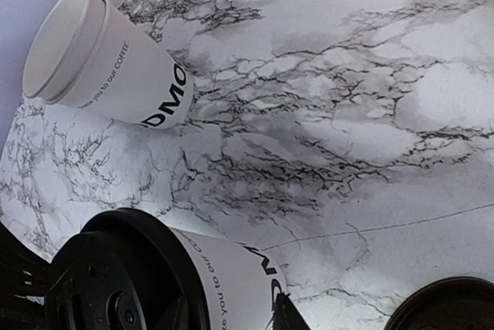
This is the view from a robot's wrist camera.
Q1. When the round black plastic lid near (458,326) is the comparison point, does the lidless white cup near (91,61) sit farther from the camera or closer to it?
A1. farther

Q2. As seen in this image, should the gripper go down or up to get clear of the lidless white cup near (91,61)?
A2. down

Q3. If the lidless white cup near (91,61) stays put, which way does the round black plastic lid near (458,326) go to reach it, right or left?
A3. left

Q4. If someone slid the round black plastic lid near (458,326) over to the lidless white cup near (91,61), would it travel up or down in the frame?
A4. up

